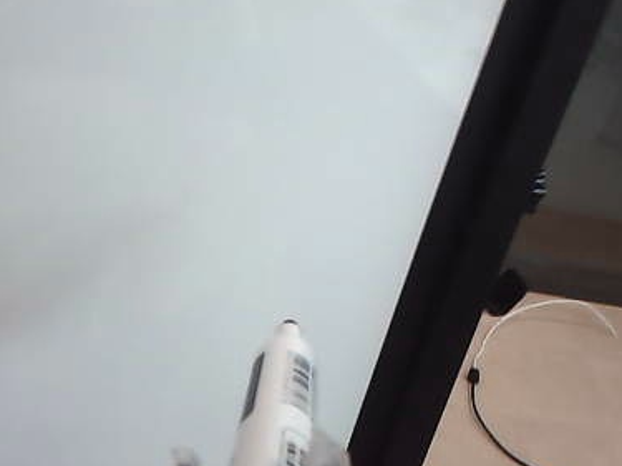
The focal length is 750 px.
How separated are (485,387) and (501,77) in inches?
62.47

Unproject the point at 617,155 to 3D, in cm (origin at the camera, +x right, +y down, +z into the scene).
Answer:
(86.9, -22.1, 212.1)

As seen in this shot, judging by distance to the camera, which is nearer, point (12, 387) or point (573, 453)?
point (12, 387)

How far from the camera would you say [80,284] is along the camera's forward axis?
1.104 feet

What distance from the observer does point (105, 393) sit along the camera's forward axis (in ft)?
1.197

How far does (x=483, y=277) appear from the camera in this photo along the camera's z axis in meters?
0.341

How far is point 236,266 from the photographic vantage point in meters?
0.340

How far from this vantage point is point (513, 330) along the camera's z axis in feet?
6.787

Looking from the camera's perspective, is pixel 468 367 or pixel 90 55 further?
pixel 468 367

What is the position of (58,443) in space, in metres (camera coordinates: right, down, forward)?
(-0.122, 0.102, 0.375)

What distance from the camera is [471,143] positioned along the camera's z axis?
1.047 ft

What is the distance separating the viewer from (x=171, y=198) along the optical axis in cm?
32.2

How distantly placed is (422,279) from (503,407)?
1.496 meters

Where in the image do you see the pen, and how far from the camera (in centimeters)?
(271,450), 11.6 centimeters

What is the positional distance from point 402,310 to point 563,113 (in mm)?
117

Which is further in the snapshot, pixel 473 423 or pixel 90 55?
pixel 473 423

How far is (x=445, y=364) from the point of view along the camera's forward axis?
362mm

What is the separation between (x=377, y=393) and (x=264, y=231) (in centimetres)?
10.7
